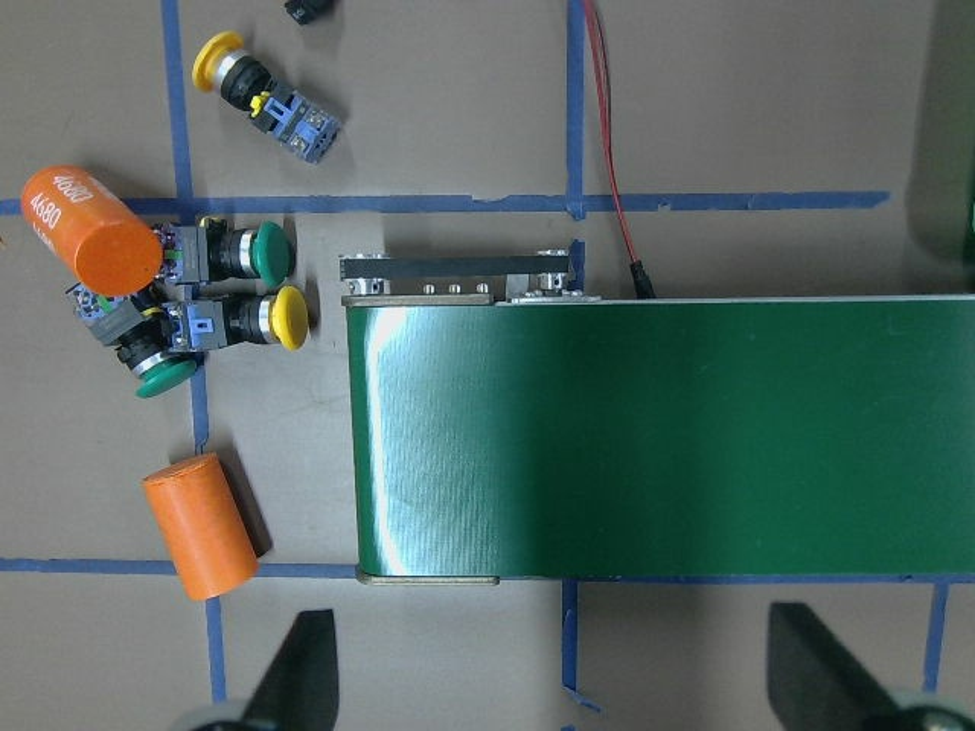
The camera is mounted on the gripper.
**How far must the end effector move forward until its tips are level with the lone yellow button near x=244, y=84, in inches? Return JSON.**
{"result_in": 10}

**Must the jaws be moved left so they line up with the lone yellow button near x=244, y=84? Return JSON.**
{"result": true}

